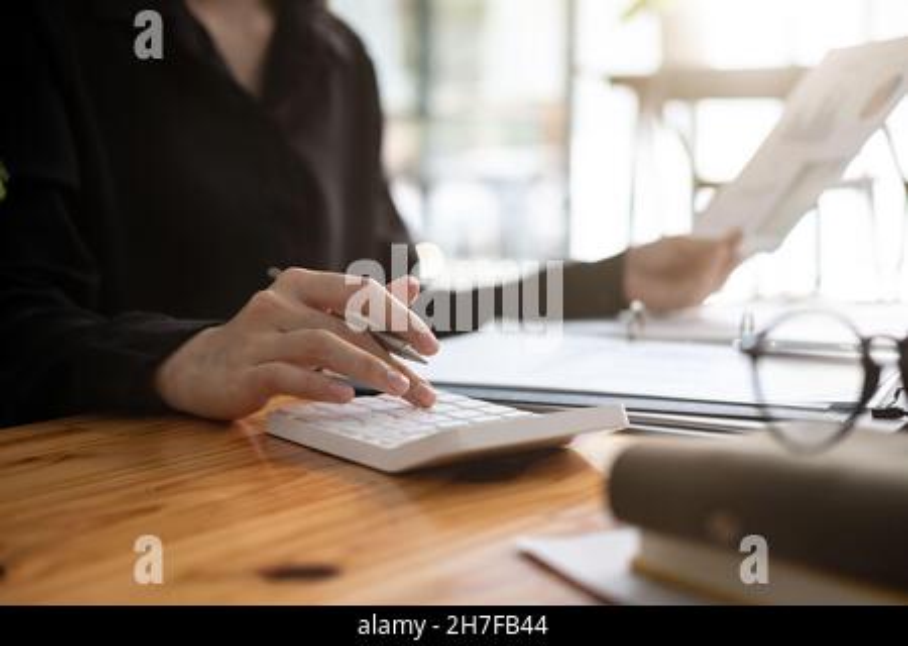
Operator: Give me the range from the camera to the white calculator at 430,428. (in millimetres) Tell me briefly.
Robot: The estimated depth of the white calculator at 430,428 from the camera is 788 millimetres.
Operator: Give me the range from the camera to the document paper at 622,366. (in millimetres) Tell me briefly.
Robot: The estimated depth of the document paper at 622,366 from the camera is 985 millimetres.
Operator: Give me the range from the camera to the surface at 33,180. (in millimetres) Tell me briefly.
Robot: The estimated depth of the surface at 33,180 from the camera is 1041 millimetres.
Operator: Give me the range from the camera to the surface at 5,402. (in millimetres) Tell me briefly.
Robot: The estimated depth of the surface at 5,402 from the camera is 949 millimetres.
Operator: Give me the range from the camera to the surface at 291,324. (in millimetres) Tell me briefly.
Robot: The estimated depth of the surface at 291,324 from the camera is 865 millimetres.
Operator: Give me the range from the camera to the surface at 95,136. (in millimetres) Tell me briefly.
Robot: The estimated depth of the surface at 95,136 from the camera is 1143 millimetres.
